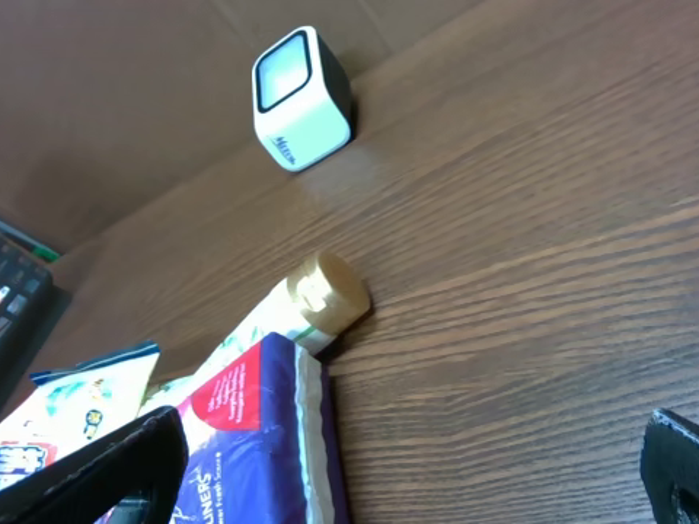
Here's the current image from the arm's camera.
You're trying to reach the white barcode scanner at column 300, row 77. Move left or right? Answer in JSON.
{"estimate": "left"}

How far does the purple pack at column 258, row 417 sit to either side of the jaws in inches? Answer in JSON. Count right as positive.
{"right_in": -2.7}

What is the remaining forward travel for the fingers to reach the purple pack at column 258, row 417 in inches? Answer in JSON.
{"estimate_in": 3.5}

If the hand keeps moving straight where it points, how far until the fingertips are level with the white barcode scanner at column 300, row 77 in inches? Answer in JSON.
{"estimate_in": 16.7}

